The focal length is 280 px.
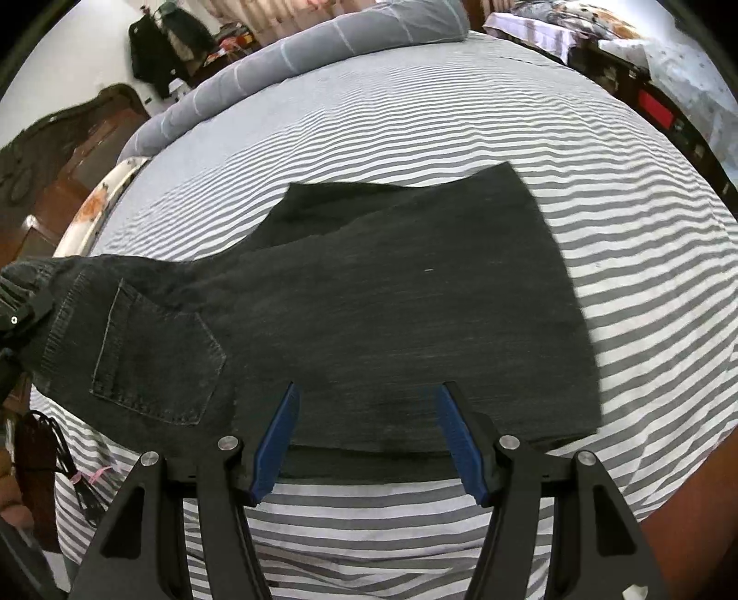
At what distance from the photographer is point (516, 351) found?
0.170 m

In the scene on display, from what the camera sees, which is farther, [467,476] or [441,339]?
[441,339]

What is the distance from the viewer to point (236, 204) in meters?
0.325

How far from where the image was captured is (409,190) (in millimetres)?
245

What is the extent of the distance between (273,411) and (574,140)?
413mm

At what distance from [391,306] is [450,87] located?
43.5 centimetres

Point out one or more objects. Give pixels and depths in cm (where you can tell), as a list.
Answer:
- grey-and-white striped bed [415,116]: 32.1 cm
- black cable [60,466]

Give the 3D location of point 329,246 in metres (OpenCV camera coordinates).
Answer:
(-0.032, -0.057, 0.241)

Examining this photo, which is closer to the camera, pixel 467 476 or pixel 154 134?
pixel 467 476

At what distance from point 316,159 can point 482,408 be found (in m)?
0.328

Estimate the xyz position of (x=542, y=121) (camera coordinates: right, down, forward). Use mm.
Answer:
(237, -257, 262)

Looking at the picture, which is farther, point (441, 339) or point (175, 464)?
point (441, 339)

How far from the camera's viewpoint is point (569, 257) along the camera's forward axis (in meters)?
0.180

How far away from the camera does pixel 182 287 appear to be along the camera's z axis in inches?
10.72

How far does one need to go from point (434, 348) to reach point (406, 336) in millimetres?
22

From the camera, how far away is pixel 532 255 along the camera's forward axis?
7.47 inches

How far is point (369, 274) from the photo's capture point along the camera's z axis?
220mm

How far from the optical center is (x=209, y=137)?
571 millimetres
